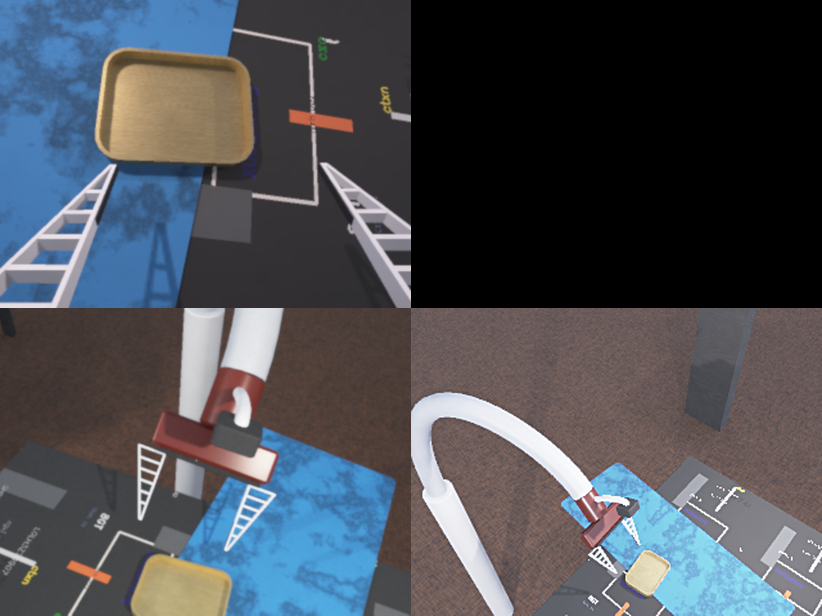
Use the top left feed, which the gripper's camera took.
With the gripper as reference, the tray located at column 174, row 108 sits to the left.
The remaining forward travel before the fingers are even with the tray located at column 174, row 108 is 3in.
